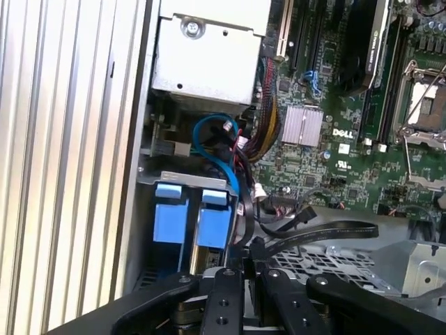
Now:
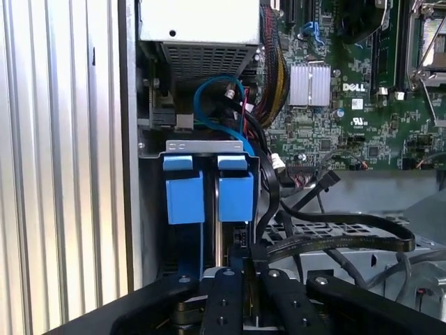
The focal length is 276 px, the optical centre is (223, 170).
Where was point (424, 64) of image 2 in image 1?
[409, 122]
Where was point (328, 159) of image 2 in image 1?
[310, 194]
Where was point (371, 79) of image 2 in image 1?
[359, 129]
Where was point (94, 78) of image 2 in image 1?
[109, 90]
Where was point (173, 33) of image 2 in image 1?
[180, 86]
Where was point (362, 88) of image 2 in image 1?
[350, 135]
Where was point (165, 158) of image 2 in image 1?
[158, 185]
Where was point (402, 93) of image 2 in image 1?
[384, 146]
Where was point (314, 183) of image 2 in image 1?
[294, 215]
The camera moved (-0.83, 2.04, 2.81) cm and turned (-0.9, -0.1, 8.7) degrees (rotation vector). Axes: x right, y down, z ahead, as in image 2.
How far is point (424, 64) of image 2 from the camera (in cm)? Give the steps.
Match in image 1: (409, 122)
Lens distortion: small
Without the rotation = (409, 122) rotated by (0.9, 0.1, -8.7) degrees = (401, 90)
Disparity in y = 90 - 64 = 26 px
Pixels from centre = 90 - 170 = -80 px
Depth = (focal length × move down - pixels from centre × move ahead) / disparity = (276 × 2.04 - (-80) × 2.81) / 26 = (563.04 - (-224.8)) / 26 = 787.84 / 26 = 30.3 cm
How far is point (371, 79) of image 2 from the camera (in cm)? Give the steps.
Match in image 1: (359, 129)
Lens distortion: small
Without the rotation = (359, 129) rotated by (0.9, 0.1, -8.7) degrees = (352, 104)
Disparity in y = 104 - 79 = 25 px
Pixels from centre = 104 - 170 = -66 px
Depth = (focal length × move down - pixels from centre × move ahead) / disparity = (276 × 2.04 - (-66) × 2.81) / 25 = (563.04 - (-185.46)) / 25 = 748.5 / 25 = 29.9 cm
